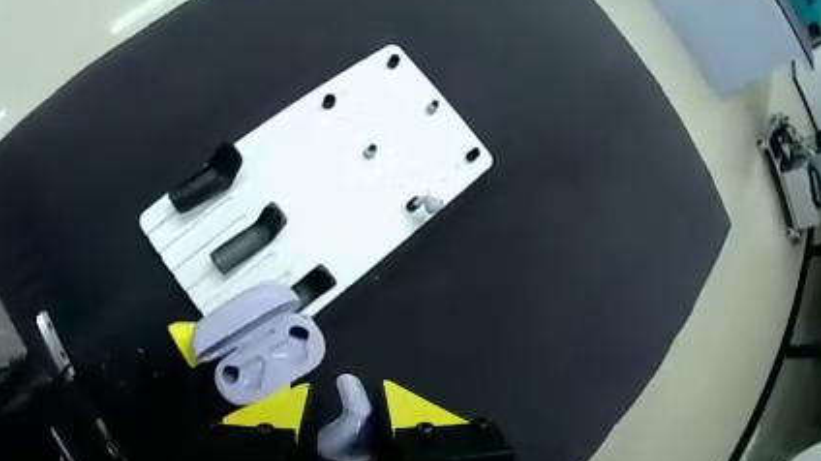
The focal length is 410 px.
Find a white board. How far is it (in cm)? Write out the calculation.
Position in the image: (341, 194)
Endpoints: (265, 122), (370, 268)
Apparent size = sqrt((370 - 265)^2 + (268 - 122)^2) = 180 px
True size ≈ 15.9 cm
Depth = focal length * true size / apparent size = 410 * 15.9 / 180 = 36.2 cm
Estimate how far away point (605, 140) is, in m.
0.425
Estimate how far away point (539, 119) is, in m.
0.409
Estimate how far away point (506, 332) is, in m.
0.365
